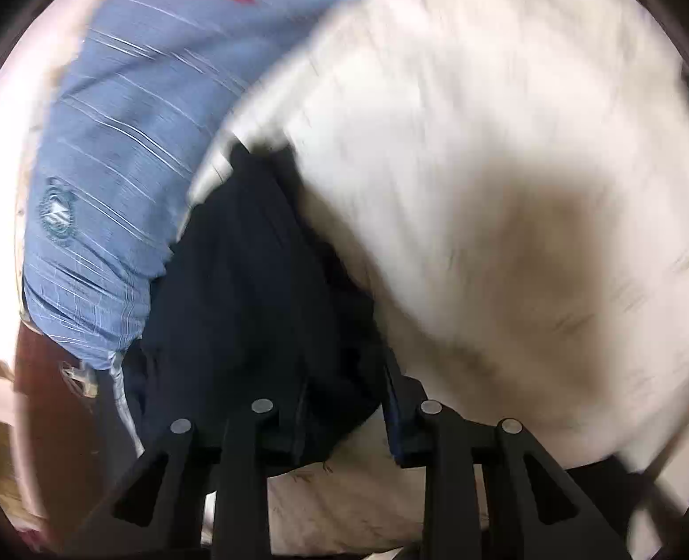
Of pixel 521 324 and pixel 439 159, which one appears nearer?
pixel 521 324

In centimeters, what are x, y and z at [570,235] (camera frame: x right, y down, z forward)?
(11.4, -2.3, 10.1)

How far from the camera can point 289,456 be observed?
65 mm

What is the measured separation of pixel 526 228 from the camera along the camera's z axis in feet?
0.379

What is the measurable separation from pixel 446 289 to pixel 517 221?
2.13 inches

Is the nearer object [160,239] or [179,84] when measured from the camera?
[179,84]

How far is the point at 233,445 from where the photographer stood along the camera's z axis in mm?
60

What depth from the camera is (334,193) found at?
0.635ft

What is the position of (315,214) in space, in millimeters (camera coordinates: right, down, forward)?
(-22, -50, 202)

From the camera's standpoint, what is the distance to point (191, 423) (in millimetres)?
66

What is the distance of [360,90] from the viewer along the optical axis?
20.2 cm

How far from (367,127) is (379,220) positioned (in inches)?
3.27

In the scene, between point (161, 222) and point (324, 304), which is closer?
point (324, 304)

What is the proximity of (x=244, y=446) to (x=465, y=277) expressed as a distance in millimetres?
125

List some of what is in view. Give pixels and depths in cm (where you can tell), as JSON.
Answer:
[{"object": "bedspread", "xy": [502, 171], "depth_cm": 12.4}, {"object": "garment", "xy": [250, 286]}, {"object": "pillow", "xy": [113, 171]}]

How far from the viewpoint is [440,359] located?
5.29 inches

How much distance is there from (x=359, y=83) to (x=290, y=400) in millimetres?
254

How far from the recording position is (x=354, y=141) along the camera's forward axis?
19.2 centimetres
